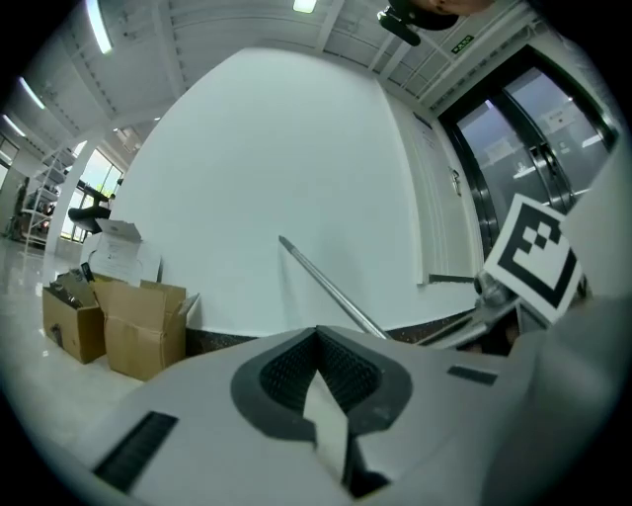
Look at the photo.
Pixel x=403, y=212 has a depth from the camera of 68.3 cm.
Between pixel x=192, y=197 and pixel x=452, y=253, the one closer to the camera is pixel x=192, y=197.
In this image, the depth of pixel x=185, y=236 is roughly 38.3 cm.
